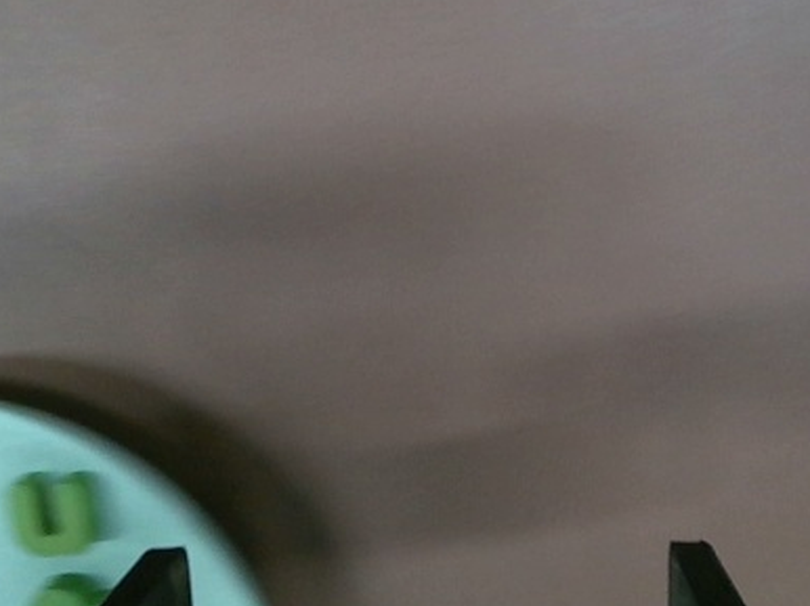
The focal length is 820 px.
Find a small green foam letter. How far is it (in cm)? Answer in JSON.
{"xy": [53, 514], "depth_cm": 23.9}
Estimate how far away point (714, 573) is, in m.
0.132
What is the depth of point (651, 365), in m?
0.230
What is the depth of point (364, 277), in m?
0.228
